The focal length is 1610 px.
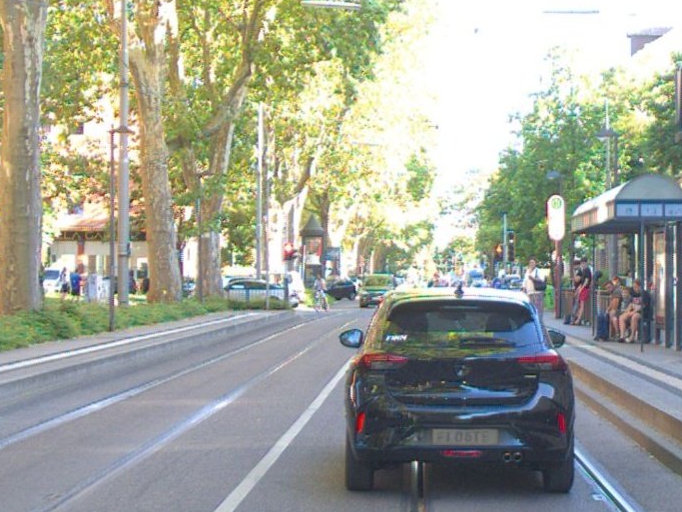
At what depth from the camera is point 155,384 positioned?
79.5ft

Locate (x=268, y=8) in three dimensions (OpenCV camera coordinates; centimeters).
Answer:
(-250, -810, 5597)

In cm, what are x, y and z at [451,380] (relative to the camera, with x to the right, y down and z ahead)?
(76, 81, 1105)

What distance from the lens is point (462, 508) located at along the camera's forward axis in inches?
428

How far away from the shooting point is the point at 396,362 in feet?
36.7

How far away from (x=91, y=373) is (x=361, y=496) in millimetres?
12757

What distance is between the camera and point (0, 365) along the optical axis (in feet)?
75.2

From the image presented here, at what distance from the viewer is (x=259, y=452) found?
14305 millimetres

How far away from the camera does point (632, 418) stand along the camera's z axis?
16.1 metres

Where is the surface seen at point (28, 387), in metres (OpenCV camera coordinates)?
(-3.79, 1.53, 19.96)

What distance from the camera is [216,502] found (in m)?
11.2

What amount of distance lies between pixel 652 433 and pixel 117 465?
4.79 meters

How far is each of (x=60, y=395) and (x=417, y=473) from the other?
10.3 meters

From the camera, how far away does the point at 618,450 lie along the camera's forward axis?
14.5m

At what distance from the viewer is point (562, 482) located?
1141 centimetres
